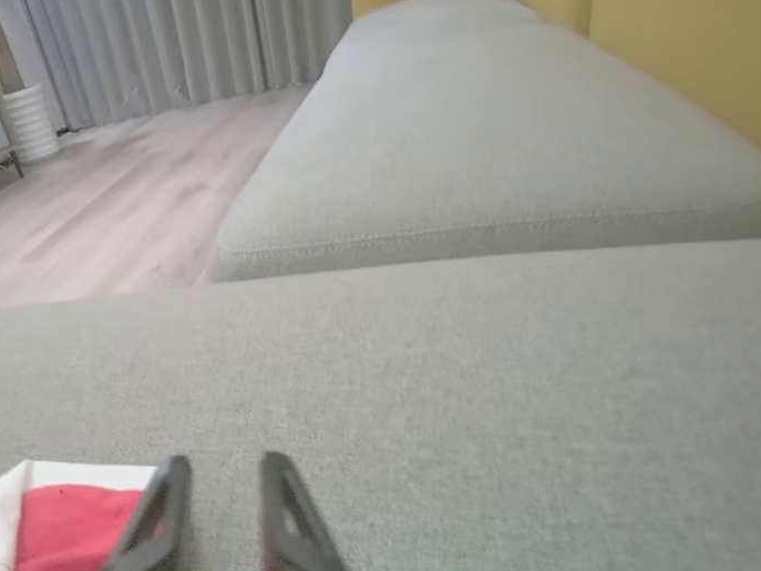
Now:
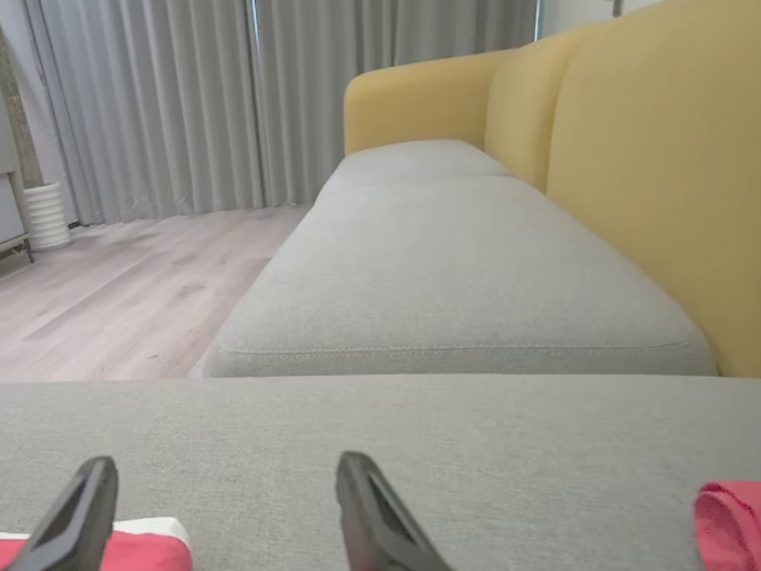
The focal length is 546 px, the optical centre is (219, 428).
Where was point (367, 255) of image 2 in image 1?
[386, 124]
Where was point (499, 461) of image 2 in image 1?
[574, 363]
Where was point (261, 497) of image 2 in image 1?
[271, 429]
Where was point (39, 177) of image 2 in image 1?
[18, 80]
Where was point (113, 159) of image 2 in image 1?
[96, 51]
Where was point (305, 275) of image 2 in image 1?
[314, 154]
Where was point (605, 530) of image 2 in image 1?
[728, 448]
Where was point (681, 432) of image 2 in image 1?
out of view
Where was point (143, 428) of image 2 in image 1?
[127, 351]
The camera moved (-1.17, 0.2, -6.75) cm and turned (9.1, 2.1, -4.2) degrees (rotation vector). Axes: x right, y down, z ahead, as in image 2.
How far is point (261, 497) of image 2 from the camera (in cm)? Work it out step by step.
Match in image 1: (271, 429)
Lens distortion: small
Corrected for the turn = (271, 429) rotated by (-9.1, -2.1, 4.2) degrees = (248, 519)
Shift in y = 519 − 497 = 22 px
Pixels from centre = 519 − 428 = 91 px
Depth = (focal length × move down − pixels from centre × move ahead) / shift = (546 × 0.2 − 91 × (-6.75)) / 22 = (109.2 − (-614.25)) / 22 = 723.45 / 22 = 32.9 cm
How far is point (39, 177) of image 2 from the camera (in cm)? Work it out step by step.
Match in image 1: (18, 80)
Lens distortion: small
Corrected for the turn = (18, 80) rotated by (-9.1, -2.1, 4.2) degrees = (34, 175)
Shift in x = 34 − 39 = -5 px, too small to triangulate
Estimated depth ≈ 334.2 cm
